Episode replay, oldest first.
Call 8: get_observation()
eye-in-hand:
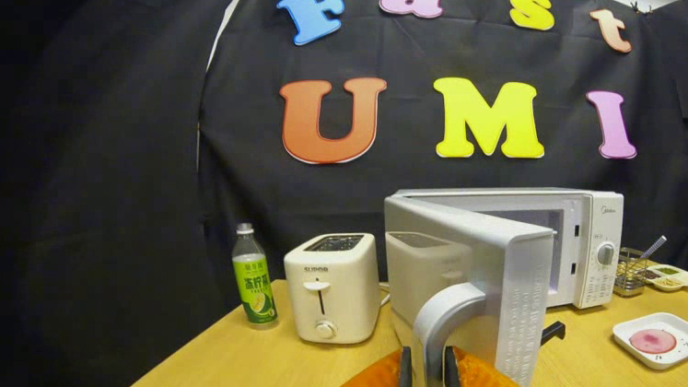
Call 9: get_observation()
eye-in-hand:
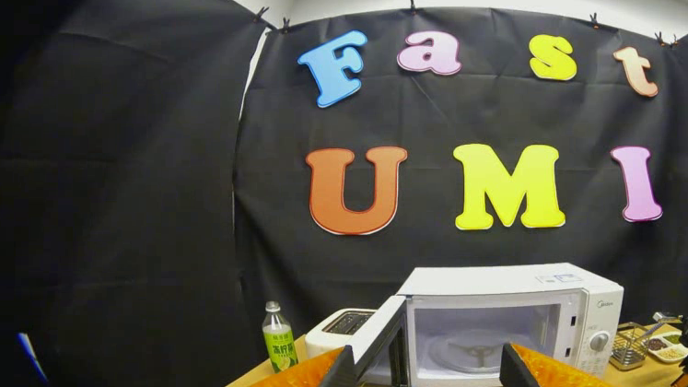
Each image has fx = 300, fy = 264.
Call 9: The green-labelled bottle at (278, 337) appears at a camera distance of 0.499m.
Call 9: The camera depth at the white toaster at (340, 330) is 0.478m.
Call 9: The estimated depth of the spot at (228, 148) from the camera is 0.903m.
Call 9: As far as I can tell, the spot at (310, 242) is 0.863m from the camera.
